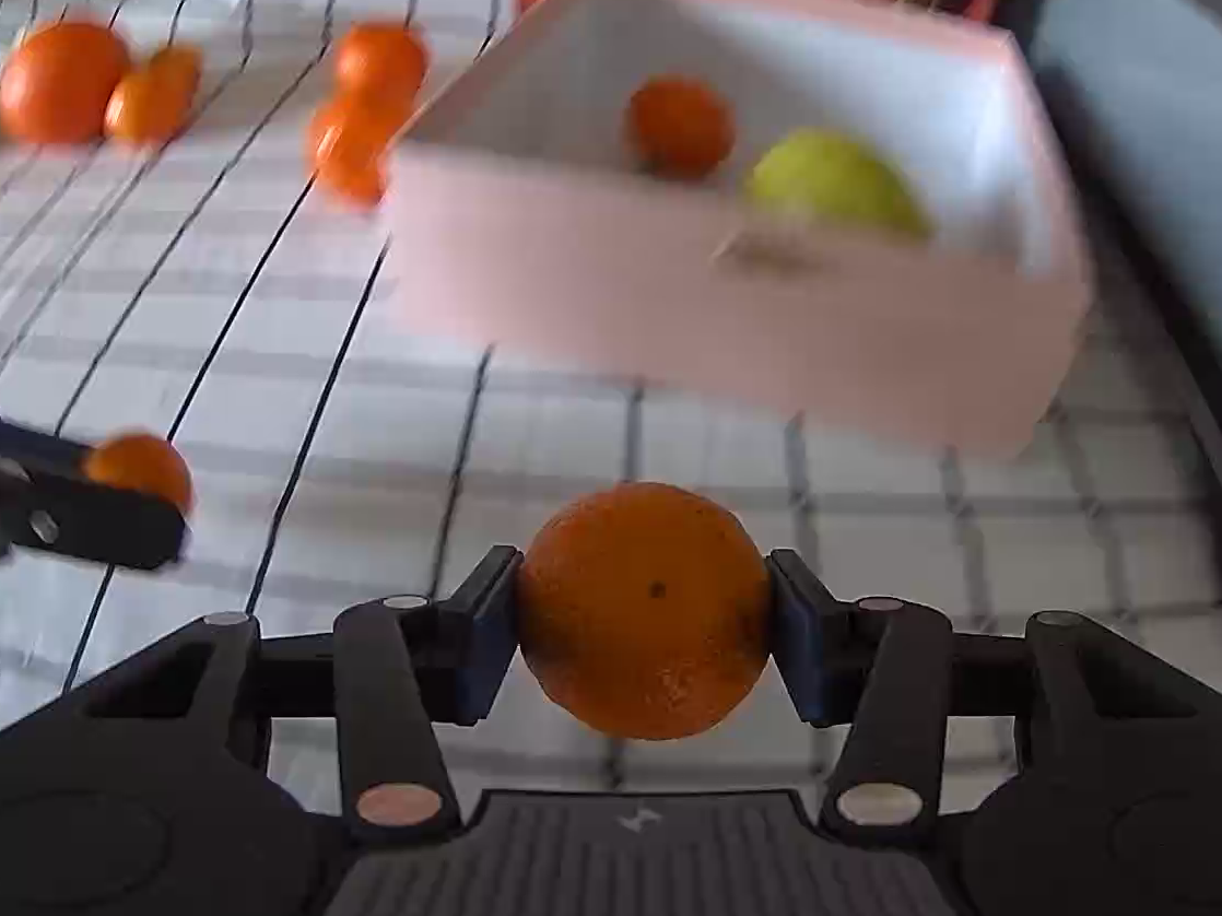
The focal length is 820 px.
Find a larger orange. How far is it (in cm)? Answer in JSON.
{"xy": [645, 610], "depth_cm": 10.9}
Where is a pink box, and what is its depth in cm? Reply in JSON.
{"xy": [730, 293], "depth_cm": 21.7}
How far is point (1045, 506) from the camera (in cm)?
22.6
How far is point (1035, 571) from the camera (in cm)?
21.0
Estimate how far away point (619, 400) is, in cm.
24.9
